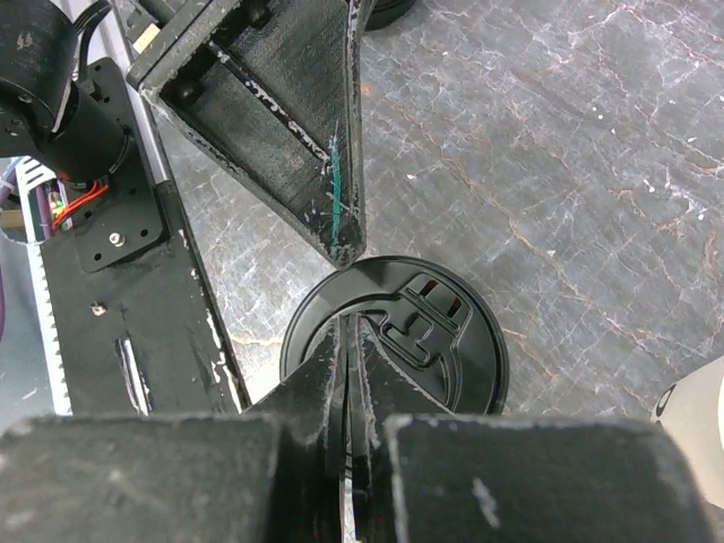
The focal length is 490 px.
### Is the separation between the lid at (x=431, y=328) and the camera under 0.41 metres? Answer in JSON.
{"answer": true}

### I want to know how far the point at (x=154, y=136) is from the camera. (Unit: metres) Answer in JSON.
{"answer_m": 0.402}

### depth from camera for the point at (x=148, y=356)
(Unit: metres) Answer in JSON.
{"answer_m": 0.336}

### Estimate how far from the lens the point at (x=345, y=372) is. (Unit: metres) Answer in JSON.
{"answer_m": 0.100}

